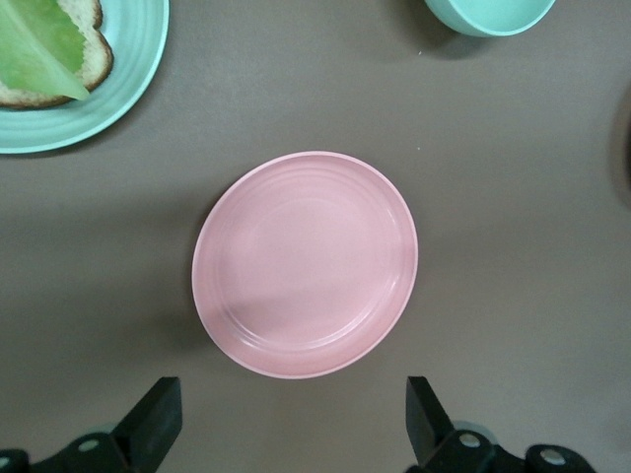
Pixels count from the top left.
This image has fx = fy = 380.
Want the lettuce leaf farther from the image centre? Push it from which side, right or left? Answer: right
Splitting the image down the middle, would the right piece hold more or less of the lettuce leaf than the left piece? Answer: less
